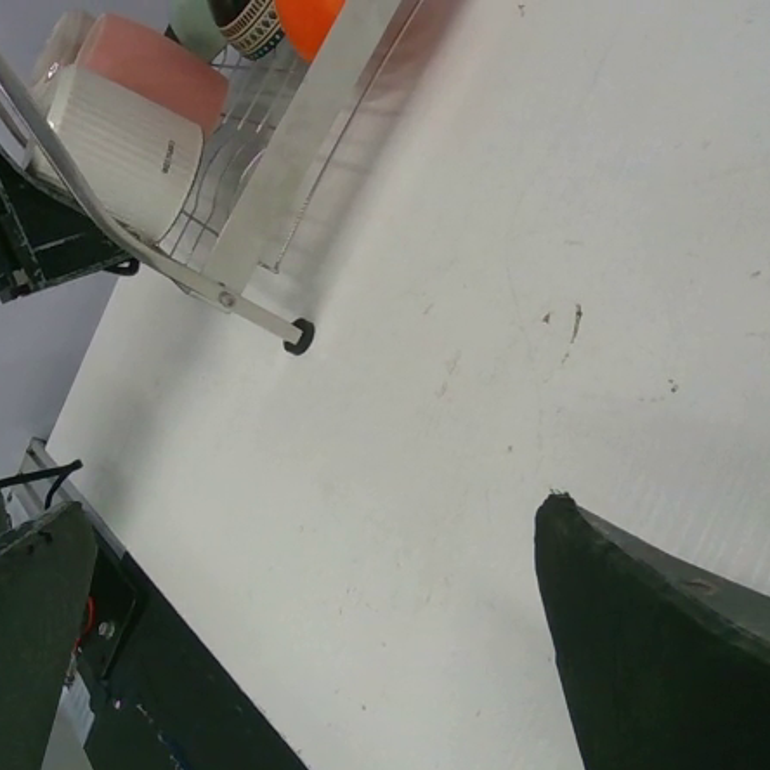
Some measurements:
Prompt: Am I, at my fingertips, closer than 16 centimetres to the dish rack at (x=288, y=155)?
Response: No

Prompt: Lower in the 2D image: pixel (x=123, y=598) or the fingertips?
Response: Pixel (x=123, y=598)

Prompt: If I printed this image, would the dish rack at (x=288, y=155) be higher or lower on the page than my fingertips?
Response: Higher

